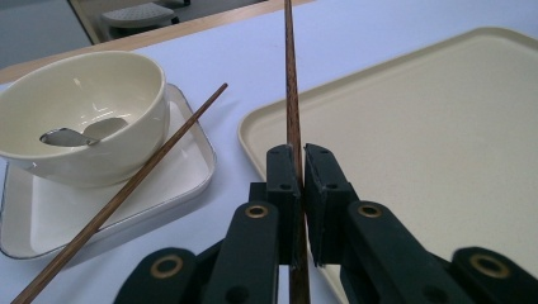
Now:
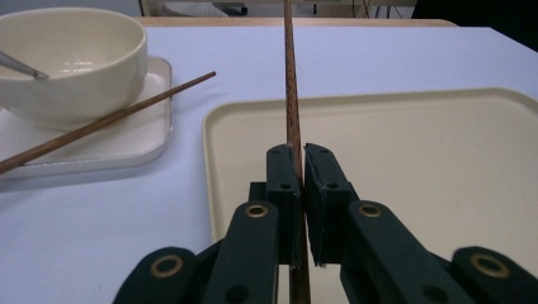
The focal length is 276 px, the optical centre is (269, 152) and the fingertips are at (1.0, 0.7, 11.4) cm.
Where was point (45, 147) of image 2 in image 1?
[110, 207]
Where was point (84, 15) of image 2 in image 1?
[87, 63]
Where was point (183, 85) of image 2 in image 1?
[203, 105]
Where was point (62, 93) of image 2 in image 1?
[111, 151]
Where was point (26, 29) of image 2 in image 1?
[34, 93]
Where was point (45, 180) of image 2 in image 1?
[118, 237]
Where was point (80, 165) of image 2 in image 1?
[148, 213]
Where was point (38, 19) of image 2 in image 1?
[43, 79]
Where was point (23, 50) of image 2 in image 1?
[36, 113]
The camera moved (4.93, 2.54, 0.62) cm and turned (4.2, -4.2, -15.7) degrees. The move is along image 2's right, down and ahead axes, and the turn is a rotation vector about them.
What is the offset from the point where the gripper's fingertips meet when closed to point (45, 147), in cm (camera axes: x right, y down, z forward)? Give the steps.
Match in image 1: (110, 207)
Lens distortion: small
With the camera's turn undone = (110, 207) rotated by (-4.2, 4.2, 15.7) degrees = (123, 184)
Shift in x = 123 - 45 = 78 px
Pixels from centre = 123 - 269 = -146 px
Depth = (focal length × move right - pixels from centre × move ahead) / shift = (276 × 4.93 - (-146) × 0.62) / 78 = (1360.68 - (-90.52)) / 78 = 1451.2 / 78 = 18.6 cm
Right of the camera ≈ -15.3 cm
Down from the camera ≈ -0.3 cm
Offset = (right, down, depth) - fingertips = (-15.3, -0.3, 18.6) - (1.0, 0.7, 11.4) = (-16.3, -1.0, 7.2) cm
Between the fingers? no
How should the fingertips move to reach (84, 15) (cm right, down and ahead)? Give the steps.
Match in image 1: (87, 63)
Lens distortion: small
With the camera's turn undone = (87, 63) rotated by (-4.2, 4.2, 15.7) degrees = (144, 48)
Shift in x = 144 - 84 = 60 px
Pixels from centre = 144 - 269 = -125 px
Depth = (focal length × move right - pixels from centre × move ahead) / shift = (276 × 4.93 - (-125) × 0.62) / 60 = (1360.68 - (-77.5)) / 60 = 1438.18 / 60 = 24.0 cm
Right of the camera ≈ -16.3 cm
Down from the camera ≈ -12.0 cm
Offset = (right, down, depth) - fingertips = (-16.3, -12.0, 24.0) - (1.0, 0.7, 11.4) = (-17.3, -12.7, 12.6) cm
Between the fingers? no
